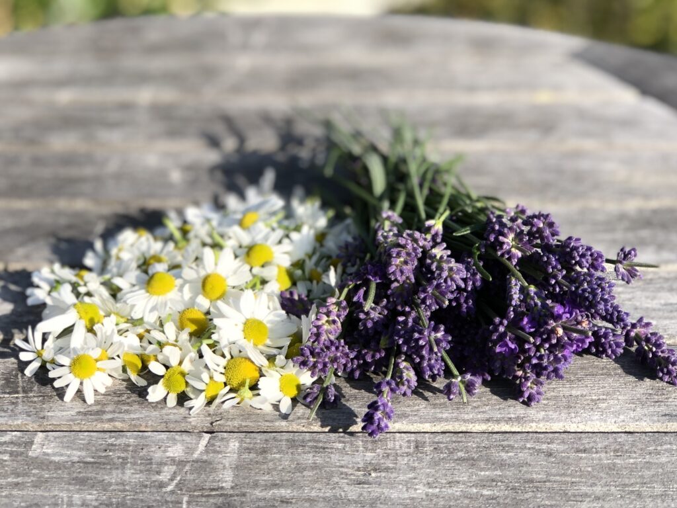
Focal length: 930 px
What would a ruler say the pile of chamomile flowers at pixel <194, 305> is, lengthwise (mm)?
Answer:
149 mm
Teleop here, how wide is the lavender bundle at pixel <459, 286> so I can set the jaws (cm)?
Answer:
13.5 cm
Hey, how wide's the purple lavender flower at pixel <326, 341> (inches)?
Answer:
0.7 in
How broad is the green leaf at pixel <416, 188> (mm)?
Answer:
4 mm
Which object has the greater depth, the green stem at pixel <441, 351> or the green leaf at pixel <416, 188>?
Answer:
the green leaf
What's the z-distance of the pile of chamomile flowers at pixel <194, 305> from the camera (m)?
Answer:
0.387 m
